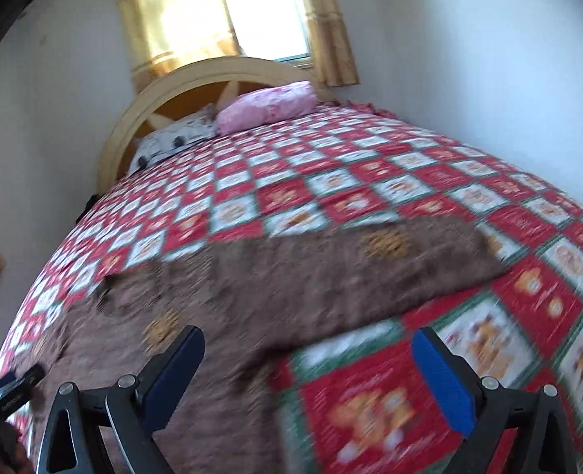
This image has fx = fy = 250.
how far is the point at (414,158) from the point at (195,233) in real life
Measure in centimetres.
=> Straight line: 46.5cm.
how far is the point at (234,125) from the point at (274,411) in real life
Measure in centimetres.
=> Straight line: 133.5cm.
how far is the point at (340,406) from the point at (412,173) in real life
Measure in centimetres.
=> Straight line: 41.8cm.
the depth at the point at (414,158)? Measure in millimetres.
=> 480mm or so.
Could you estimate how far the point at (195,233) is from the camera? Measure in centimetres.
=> Roughly 41.6cm.
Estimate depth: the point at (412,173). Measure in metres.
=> That's 0.424m.
